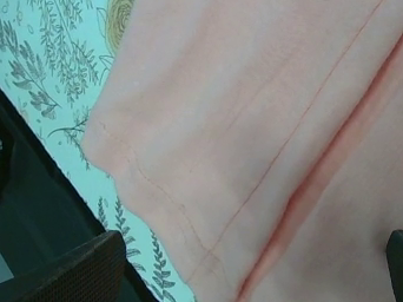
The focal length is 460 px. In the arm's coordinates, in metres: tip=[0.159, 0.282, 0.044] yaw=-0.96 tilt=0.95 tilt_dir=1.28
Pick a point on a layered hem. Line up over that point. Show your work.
Layered hem: at (290, 215)
Spot straight below the gripper: (313, 221)
Offset right in the image ≈ -0.010 m
Offset up in the image ≈ 0.001 m
Image right, in the arm's axes = (cos(yaw), sin(yaw)) = (cos(-0.96), sin(-0.96)) = (0.574, -0.819)
Image up, in the arm's axes = (-sin(yaw), cos(yaw)) = (0.819, 0.574)
Move = offset right * image right + offset up * image up = -0.010 * (0.574, -0.819) + 0.001 * (0.819, 0.574) = (-0.005, 0.009) m
New position = tip + move = (0.159, 0.282) + (-0.005, 0.009) = (0.154, 0.291) m
Distance to move = sqrt((-0.005)^2 + 0.009^2) = 0.010 m
Already lined up (within 0.02 m)? 0.010 < 0.02, so yes
